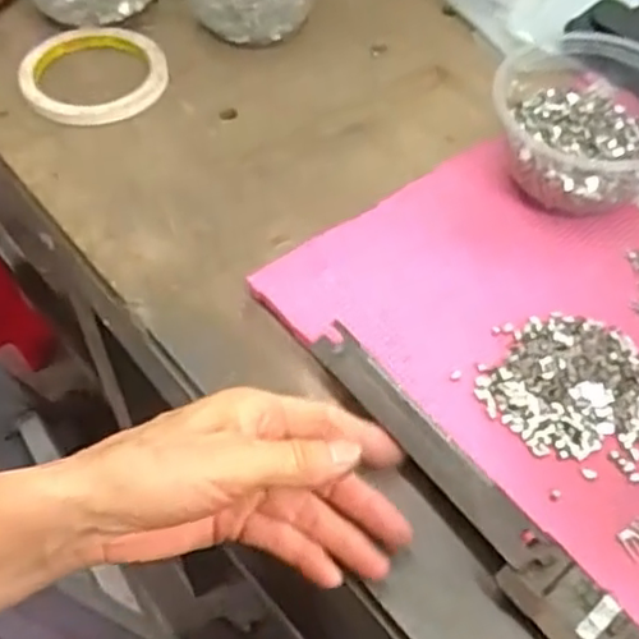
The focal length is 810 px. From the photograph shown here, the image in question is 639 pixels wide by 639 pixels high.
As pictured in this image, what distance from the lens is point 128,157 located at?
53.5 cm

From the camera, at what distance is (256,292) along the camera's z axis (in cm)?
44.9

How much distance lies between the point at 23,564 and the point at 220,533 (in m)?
0.083

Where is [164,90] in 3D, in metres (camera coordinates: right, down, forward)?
(-0.106, -0.157, 0.561)

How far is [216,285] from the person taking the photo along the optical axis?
0.465 metres

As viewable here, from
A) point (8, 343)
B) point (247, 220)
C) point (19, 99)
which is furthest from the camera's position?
point (8, 343)

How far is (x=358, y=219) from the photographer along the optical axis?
47.8 centimetres

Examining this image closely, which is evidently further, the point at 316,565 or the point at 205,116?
the point at 205,116

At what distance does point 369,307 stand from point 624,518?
0.163 m

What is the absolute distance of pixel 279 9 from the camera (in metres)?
0.596

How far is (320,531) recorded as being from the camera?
35.9 centimetres

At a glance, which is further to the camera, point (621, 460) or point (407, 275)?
point (407, 275)

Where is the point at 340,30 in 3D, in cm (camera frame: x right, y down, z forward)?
(1.6, -21.6, 60.7)

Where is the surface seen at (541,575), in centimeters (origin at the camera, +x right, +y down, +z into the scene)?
(9.5, 11.0, 34.5)

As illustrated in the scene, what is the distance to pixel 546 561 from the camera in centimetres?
34.6

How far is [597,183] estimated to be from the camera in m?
0.460

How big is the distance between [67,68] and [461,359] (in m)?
0.351

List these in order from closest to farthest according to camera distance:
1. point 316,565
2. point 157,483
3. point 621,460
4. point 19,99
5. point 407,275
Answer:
point 157,483 → point 316,565 → point 621,460 → point 407,275 → point 19,99

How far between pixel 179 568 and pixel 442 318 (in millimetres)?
749

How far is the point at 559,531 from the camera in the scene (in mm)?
368

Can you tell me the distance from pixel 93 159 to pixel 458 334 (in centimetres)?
26.8

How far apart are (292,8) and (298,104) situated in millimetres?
92
